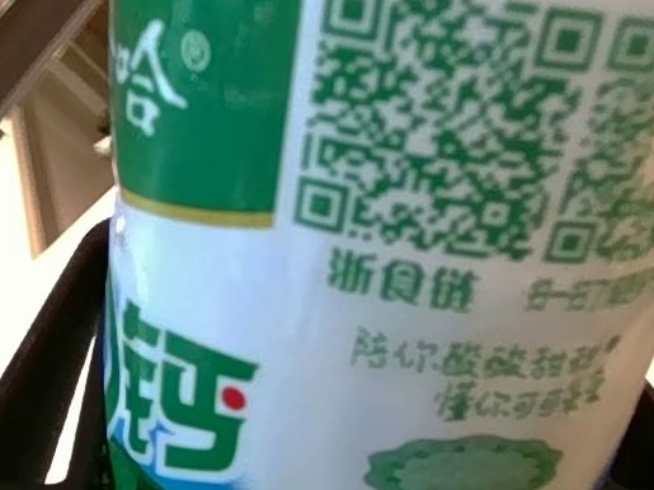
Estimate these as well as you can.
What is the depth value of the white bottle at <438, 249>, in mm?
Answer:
54 mm.
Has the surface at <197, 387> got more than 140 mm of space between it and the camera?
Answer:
No.
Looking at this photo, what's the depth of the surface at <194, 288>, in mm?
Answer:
59 mm.
